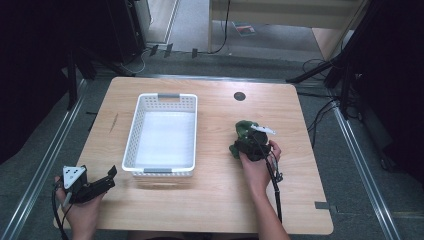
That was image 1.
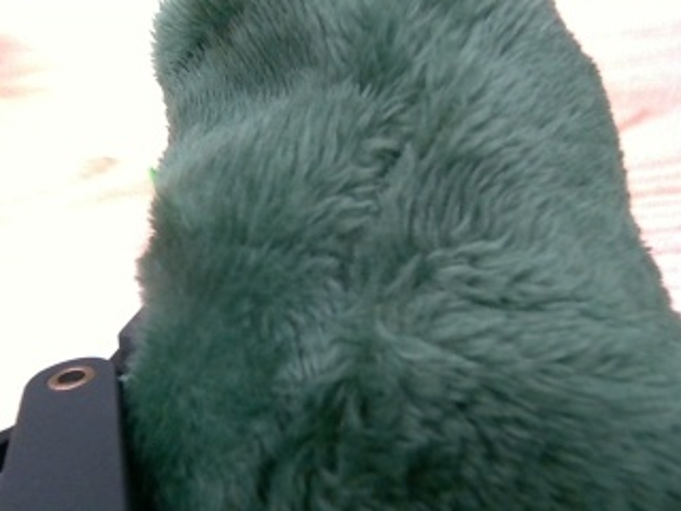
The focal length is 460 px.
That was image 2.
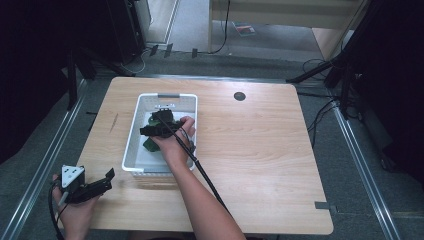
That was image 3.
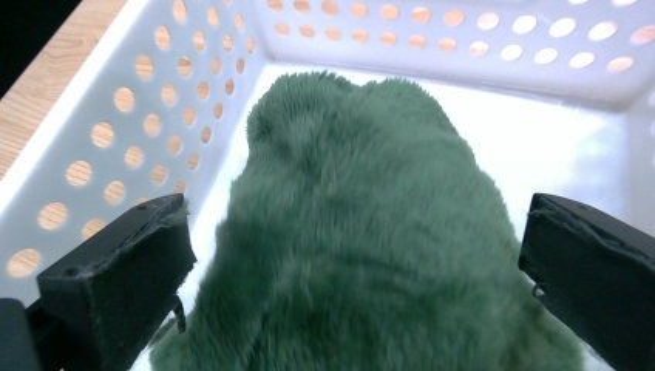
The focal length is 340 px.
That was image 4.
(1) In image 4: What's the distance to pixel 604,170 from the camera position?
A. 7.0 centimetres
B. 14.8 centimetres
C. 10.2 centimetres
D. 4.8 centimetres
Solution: B
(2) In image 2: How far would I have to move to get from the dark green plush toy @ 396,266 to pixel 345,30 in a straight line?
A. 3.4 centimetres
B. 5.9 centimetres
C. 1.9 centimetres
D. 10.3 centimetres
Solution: A
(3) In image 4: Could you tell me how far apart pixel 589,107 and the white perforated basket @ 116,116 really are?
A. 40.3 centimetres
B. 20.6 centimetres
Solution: B
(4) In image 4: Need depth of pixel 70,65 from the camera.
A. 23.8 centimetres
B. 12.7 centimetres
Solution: A
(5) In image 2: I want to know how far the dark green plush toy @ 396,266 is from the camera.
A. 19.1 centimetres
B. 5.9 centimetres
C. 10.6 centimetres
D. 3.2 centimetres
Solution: B
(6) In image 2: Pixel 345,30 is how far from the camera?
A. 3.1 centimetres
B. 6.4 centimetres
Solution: B
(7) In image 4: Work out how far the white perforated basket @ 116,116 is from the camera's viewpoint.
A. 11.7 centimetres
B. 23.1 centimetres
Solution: A
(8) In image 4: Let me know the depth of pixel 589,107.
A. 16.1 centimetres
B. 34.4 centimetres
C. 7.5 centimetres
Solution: A
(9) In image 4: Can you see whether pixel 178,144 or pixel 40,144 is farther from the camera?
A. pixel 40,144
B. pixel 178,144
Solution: B
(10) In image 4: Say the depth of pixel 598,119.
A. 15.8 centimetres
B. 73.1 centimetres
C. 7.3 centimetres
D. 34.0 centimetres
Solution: A
